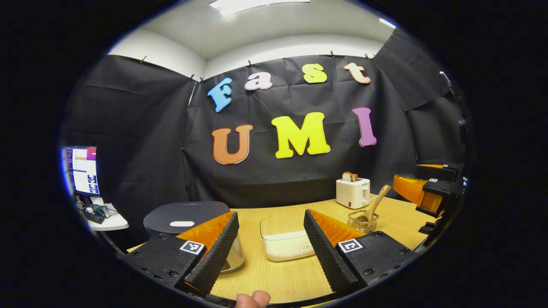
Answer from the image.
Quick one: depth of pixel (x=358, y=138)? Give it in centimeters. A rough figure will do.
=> 71
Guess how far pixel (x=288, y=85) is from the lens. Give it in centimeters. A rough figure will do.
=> 84
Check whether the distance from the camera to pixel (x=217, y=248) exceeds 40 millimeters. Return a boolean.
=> true
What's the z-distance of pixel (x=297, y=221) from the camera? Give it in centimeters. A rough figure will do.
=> 54
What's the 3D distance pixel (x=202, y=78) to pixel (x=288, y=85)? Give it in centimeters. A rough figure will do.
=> 94
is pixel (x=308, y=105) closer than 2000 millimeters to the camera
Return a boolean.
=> true
